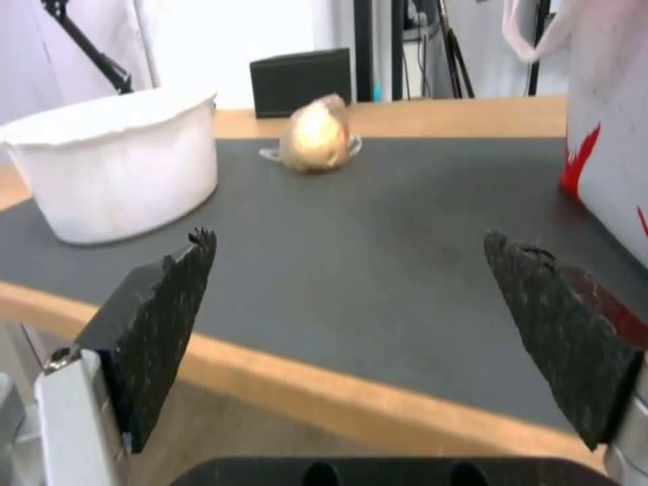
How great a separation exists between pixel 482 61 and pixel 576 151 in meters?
2.747

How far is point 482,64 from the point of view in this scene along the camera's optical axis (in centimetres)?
257.8

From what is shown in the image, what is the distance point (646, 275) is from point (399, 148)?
304 mm

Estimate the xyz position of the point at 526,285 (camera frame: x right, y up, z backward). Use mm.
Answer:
(63, -11, -102)

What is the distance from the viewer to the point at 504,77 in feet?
8.368

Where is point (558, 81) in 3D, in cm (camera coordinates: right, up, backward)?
(172.5, 88.2, -238.6)

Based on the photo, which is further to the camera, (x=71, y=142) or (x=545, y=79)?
(x=545, y=79)

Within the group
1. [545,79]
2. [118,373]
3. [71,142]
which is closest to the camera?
[118,373]

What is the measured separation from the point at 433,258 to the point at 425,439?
0.120 m

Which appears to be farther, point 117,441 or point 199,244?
point 199,244

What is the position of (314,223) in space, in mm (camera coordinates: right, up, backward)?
(-11, 14, -338)

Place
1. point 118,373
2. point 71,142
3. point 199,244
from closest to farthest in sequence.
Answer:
point 118,373 → point 199,244 → point 71,142

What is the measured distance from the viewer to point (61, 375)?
65mm

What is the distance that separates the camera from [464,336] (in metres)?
0.205

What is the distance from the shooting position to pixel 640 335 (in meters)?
0.072

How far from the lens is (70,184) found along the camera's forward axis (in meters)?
0.315

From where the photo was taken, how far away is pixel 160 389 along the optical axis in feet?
0.286

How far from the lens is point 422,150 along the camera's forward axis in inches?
18.18

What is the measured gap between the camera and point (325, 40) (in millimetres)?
872

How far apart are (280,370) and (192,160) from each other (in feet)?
0.758

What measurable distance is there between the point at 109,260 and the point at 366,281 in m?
0.264

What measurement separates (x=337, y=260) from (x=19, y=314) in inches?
12.59

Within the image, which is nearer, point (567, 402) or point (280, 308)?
point (567, 402)
